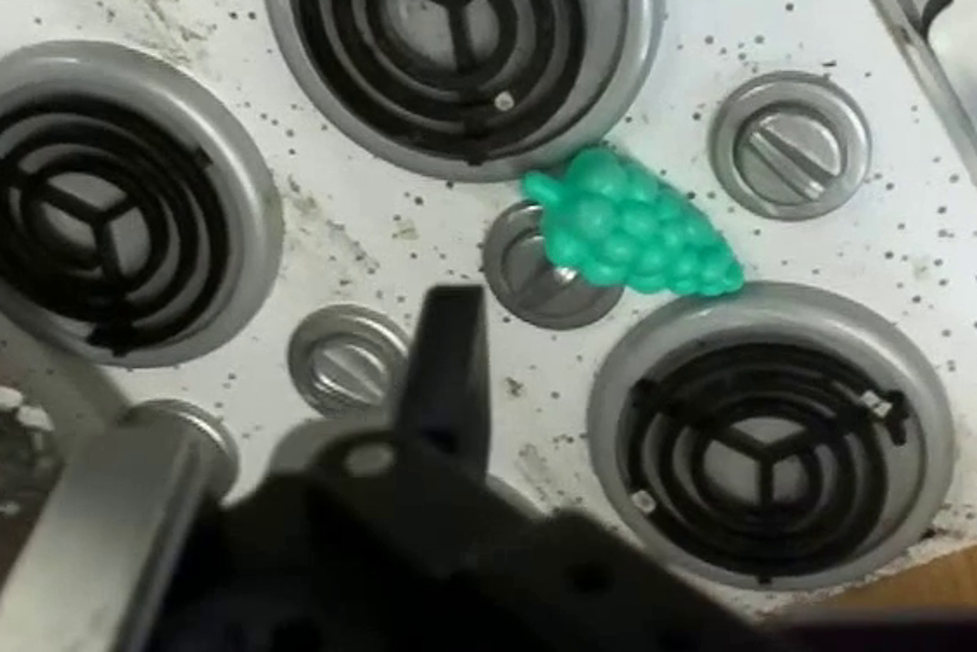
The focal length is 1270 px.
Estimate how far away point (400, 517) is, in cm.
10.3
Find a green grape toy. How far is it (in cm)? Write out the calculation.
Pixel: (626, 236)
Endpoints: (525, 175), (735, 289)
Span in the image = √((735 - 525)² + (289 - 175)²) = 239 px
Actual span ≈ 8.5 cm
Distance from the camera = focal length · actual span / span in the image = 1270 · 8.5 / 239 = 45.2 cm
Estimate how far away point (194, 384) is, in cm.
51.3
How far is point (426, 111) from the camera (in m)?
0.433
